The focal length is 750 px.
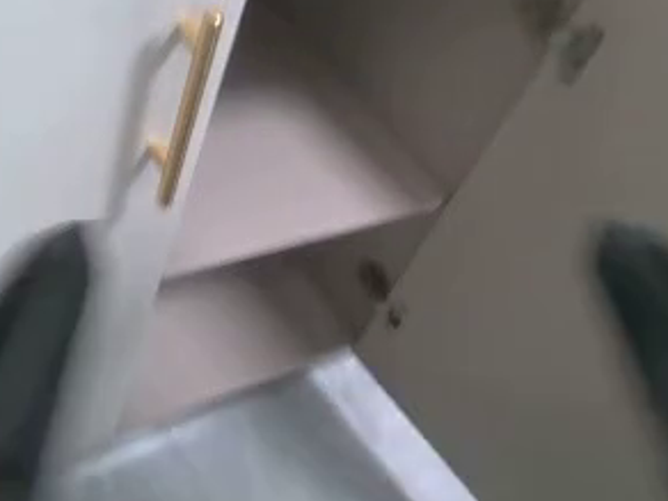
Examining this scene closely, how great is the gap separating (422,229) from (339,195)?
16.8 cm

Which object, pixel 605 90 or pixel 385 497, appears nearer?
pixel 605 90

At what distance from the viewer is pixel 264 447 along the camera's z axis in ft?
3.482

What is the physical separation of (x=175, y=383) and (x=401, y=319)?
0.310 meters

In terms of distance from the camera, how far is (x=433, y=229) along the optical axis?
3.019ft

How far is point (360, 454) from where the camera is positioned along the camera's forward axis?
3.716ft

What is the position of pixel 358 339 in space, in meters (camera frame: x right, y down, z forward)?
(0.033, 0.130, 1.082)

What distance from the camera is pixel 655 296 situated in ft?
0.392

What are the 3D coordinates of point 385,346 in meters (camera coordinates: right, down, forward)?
(0.070, 0.135, 1.043)

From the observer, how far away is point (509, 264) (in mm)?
838

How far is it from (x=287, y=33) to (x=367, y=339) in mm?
433

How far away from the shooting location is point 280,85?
0.847 meters

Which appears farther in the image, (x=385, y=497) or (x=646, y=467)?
(x=385, y=497)

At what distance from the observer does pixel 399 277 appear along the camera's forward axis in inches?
38.85

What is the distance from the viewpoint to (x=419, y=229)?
3.066 feet

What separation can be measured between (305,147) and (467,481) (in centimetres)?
53.1

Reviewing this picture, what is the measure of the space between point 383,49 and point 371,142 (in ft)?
0.423

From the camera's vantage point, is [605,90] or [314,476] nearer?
[605,90]

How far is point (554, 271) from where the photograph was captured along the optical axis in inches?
31.28

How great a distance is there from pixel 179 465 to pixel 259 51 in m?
0.546

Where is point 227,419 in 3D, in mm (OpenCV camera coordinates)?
(-153, 243, 1054)
